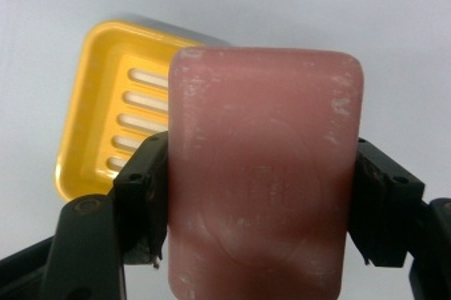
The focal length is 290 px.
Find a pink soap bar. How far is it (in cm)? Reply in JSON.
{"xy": [266, 103], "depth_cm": 6.4}
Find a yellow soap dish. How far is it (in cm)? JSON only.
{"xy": [116, 114], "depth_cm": 21.3}
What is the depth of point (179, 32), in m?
0.22
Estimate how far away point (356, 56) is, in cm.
22.9
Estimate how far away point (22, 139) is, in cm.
22.7
